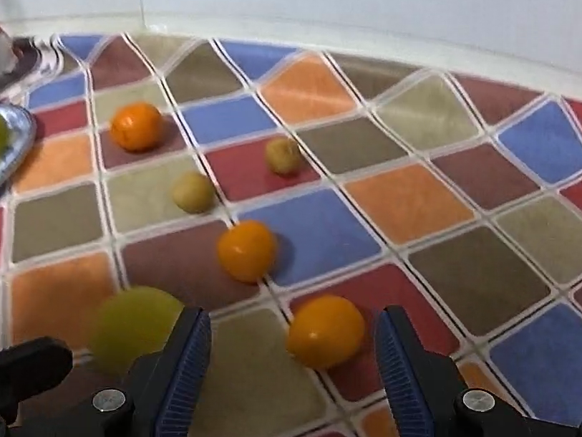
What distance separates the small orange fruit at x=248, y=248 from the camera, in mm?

227 millimetres.

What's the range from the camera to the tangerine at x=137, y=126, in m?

0.318 metres.

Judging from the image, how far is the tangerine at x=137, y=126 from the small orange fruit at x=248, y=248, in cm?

15.4 centimetres.

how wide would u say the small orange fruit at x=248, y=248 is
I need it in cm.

3.2 centimetres.

